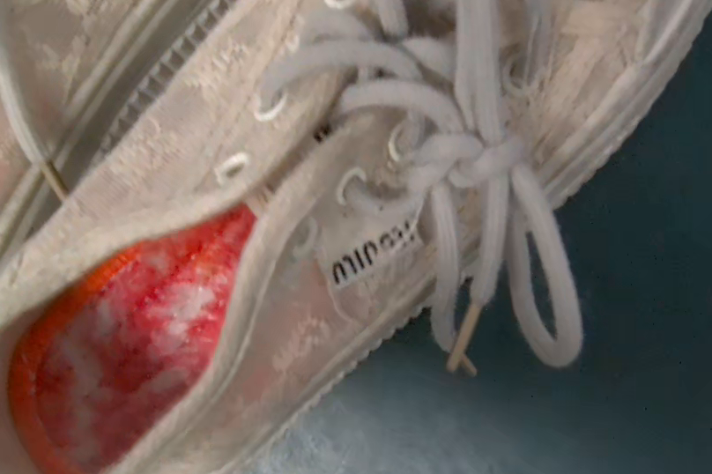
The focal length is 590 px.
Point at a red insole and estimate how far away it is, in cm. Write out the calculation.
Location: (129, 337)
Opposite edges: (22, 443), (254, 216)
Span in the image = sqrt((254 - 22)**2 + (443 - 216)**2) = 325 px
True span ~ 7.4 cm
Depth = focal length * true span / span in the image = 590 * 7.4 / 325 = 13.4 cm
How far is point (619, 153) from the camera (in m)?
0.18
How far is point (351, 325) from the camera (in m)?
0.13
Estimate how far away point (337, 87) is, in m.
0.12
